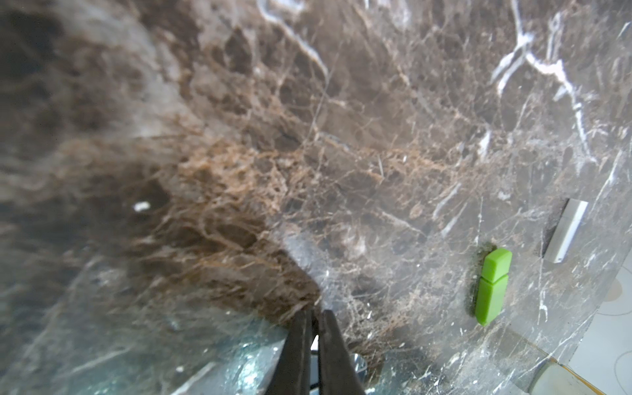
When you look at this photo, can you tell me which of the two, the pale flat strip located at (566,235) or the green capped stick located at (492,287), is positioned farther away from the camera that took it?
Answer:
the pale flat strip
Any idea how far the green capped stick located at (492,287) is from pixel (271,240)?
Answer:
0.165 m
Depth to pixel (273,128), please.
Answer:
0.070 m
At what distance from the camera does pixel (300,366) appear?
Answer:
0.066 m
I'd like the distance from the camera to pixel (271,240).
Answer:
0.080 m
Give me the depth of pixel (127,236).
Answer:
0.061 m
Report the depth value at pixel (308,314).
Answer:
0.091 m
